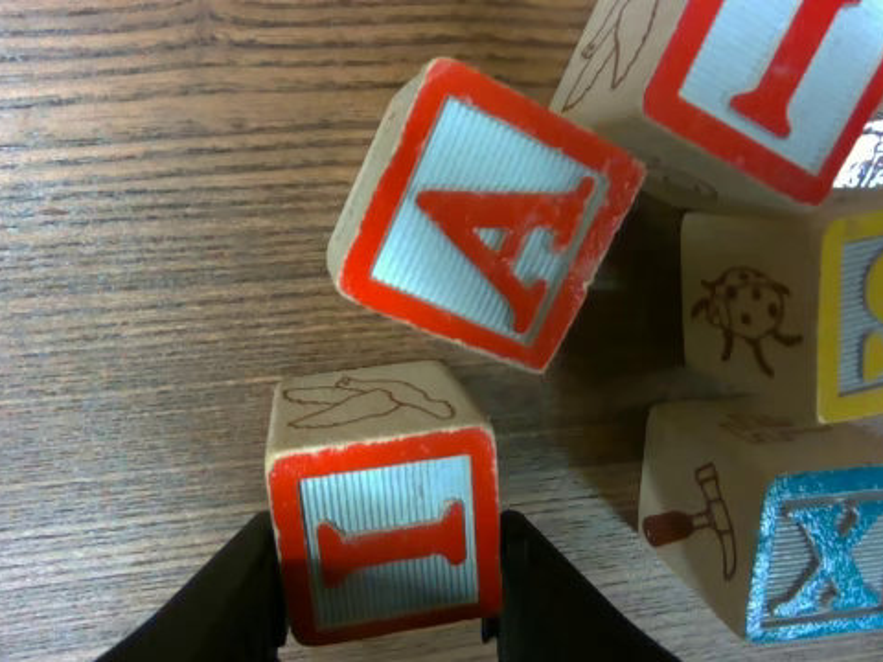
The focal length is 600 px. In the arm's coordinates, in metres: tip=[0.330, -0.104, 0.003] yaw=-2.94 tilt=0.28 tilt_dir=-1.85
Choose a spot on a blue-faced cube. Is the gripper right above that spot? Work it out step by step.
Blue-faced cube: pixel (786, 506)
Going straight down, the gripper lands at: (387, 543)
Gap right in the picture ≈ 0.057 m
Gap up in the picture ≈ 0.011 m
Picture right, in the arm's axes = (cos(yaw), sin(yaw)) = (cos(-2.94), sin(-2.94)) = (-0.980, -0.200)
Picture up, in the arm's axes = (-sin(yaw), cos(yaw)) = (0.200, -0.980)
Move = gap right * picture right + gap up * picture up = 0.057 * (-0.980, -0.200) + 0.011 * (0.200, -0.980) = (-0.054, -0.022) m
Target = tip + move = (0.330, -0.104) + (-0.054, -0.022) = (0.276, -0.126) m
Distance to move = sqrt((-0.054)^2 + (-0.022)^2) = 0.058 m
Lined up (within 0.02 m)? 0.058 >= 0.02, so no
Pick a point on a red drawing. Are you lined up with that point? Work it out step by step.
Red drawing: pixel (745, 300)
Going straight down, the gripper lands at: (387, 543)
Gap right in the picture ≈ 0.056 m
Gap up in the picture ≈ 0.039 m
Picture right, in the arm's axes = (cos(yaw), sin(yaw)) = (cos(-2.94), sin(-2.94)) = (-0.980, -0.200)
Picture up, in the arm's axes = (-sin(yaw), cos(yaw)) = (0.200, -0.980)
Move = gap right * picture right + gap up * picture up = 0.056 * (-0.980, -0.200) + 0.039 * (0.200, -0.980) = (-0.047, -0.049) m
Target = tip + move = (0.330, -0.104) + (-0.047, -0.049) = (0.283, -0.153) m
Distance to move = sqrt((-0.047)^2 + (-0.049)^2) = 0.068 m
Lined up (within 0.02 m)? 0.068 >= 0.02, so no
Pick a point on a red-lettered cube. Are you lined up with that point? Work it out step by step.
Red-lettered cube: pixel (729, 85)
Going straight down, the gripper lands at: (387, 543)
Gap right in the picture ≈ 0.038 m
Gap up in the picture ≈ 0.068 m
Picture right, in the arm's axes = (cos(yaw), sin(yaw)) = (cos(-2.94), sin(-2.94)) = (-0.980, -0.200)
Picture up, in the arm's axes = (-sin(yaw), cos(yaw)) = (0.200, -0.980)
Move = gap right * picture right + gap up * picture up = 0.038 * (-0.980, -0.200) + 0.068 * (0.200, -0.980) = (-0.024, -0.074) m
Target = tip + move = (0.330, -0.104) + (-0.024, -0.074) = (0.306, -0.178) m
Distance to move = sqrt((-0.024)^2 + (-0.074)^2) = 0.078 m
Lined up (within 0.02 m)? 0.078 >= 0.02, so no
